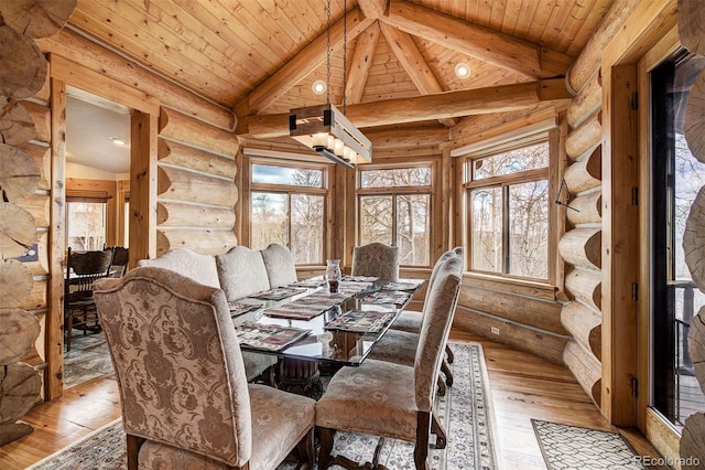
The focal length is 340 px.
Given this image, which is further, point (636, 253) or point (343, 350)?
point (636, 253)

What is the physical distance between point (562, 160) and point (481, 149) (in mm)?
1129

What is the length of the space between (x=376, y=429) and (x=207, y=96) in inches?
163

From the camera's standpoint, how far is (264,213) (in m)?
5.13

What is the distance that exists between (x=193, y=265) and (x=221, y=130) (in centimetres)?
261

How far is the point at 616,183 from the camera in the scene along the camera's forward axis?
2.27 m

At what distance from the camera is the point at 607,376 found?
235 cm

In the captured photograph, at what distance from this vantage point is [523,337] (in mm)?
3762

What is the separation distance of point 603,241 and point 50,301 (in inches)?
163

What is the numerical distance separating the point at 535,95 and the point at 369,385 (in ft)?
10.7

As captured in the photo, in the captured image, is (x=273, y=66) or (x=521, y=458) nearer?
(x=521, y=458)

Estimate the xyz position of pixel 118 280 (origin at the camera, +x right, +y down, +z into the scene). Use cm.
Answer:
(-80, 16, 116)

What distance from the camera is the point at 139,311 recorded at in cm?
113

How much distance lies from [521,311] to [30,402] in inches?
170

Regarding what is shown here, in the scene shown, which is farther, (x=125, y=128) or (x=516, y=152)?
(x=125, y=128)

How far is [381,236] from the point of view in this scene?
532 cm

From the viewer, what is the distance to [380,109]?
4074mm

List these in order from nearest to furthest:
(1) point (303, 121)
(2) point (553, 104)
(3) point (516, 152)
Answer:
1. (1) point (303, 121)
2. (2) point (553, 104)
3. (3) point (516, 152)

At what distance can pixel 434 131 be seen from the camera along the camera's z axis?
4949 mm

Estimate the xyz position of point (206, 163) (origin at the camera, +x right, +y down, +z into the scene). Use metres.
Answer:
(-1.79, -0.87, 4.14)

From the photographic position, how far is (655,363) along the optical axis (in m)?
2.11

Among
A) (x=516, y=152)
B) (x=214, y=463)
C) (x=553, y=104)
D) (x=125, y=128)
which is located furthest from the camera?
(x=125, y=128)

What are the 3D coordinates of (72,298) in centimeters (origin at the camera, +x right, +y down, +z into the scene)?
(-318, 72, 384)
